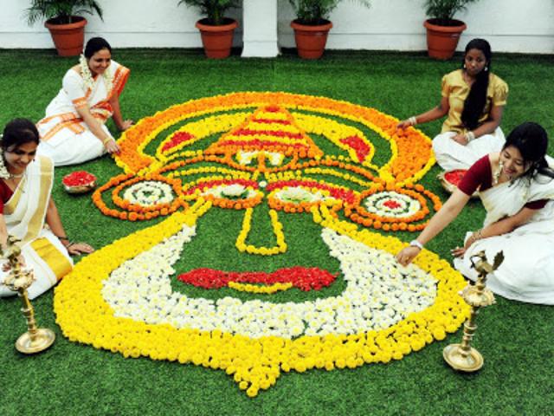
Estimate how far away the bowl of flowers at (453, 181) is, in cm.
498.4
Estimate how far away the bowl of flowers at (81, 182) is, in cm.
492.2
